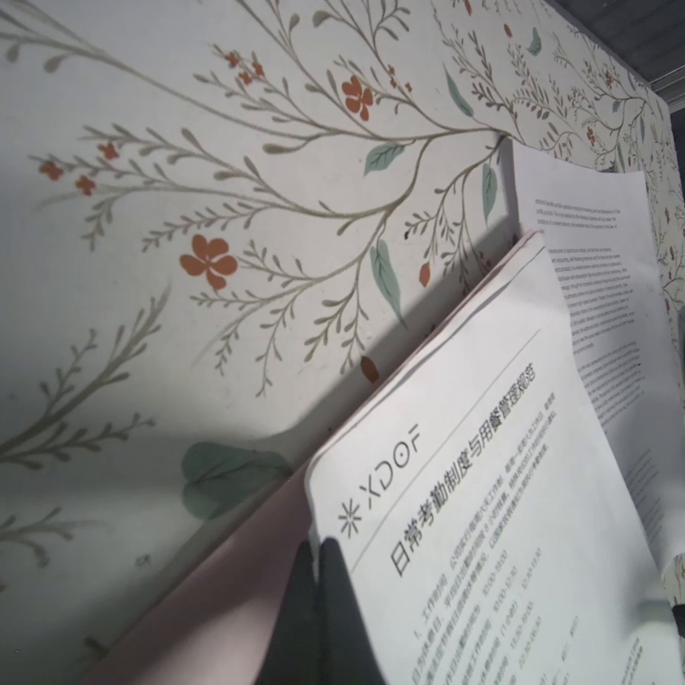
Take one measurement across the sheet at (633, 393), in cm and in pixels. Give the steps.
True size: about 30.9 cm
Edges: (572, 164), (676, 554)
Apparent size = sqrt((676 - 572)^2 + (554 - 164)^2) = 404 px
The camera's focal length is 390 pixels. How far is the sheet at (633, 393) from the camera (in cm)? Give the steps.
Distance = focal length * true size / apparent size = 390 * 30.9 / 404 = 29.8 cm
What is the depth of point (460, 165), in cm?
18.4
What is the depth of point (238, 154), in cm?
11.3
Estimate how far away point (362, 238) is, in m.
0.140
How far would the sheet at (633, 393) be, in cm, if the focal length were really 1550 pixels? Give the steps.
Distance = focal length * true size / apparent size = 1550 * 30.9 / 404 = 118.6 cm
